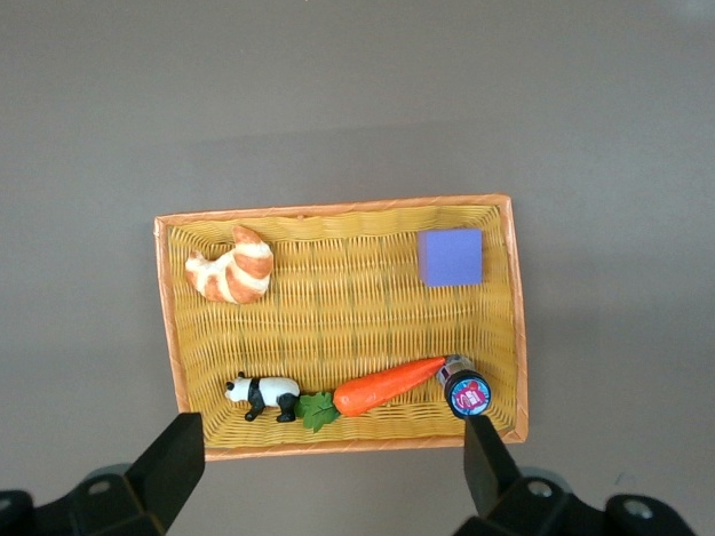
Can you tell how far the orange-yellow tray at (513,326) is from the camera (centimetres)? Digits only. 49.3
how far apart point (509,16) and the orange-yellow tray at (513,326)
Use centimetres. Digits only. 37.0
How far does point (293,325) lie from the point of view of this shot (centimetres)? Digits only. 55.5
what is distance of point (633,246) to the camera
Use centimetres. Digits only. 54.8
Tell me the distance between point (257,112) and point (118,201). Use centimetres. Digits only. 20.6
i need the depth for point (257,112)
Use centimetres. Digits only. 54.2
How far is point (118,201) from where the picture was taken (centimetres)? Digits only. 55.1
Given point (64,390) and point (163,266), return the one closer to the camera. point (163,266)
